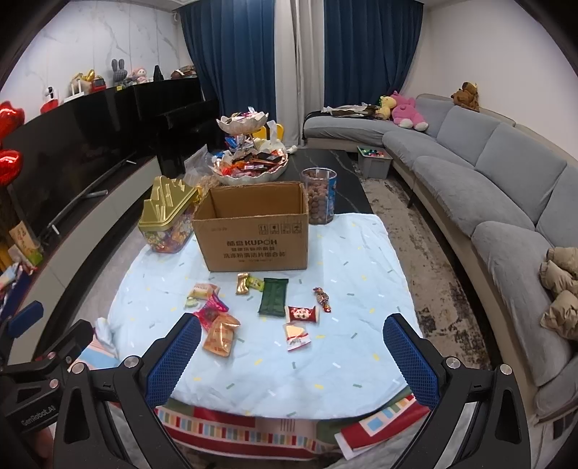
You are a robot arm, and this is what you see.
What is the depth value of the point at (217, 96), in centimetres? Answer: About 219.9 centimetres.
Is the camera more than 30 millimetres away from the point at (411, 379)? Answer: Yes.
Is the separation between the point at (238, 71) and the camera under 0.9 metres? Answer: No.
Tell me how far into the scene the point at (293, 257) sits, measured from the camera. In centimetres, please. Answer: About 47.5 centimetres.
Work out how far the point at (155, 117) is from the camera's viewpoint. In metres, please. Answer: About 1.359 metres.
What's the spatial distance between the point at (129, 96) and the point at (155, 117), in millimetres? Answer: About 359 millimetres.
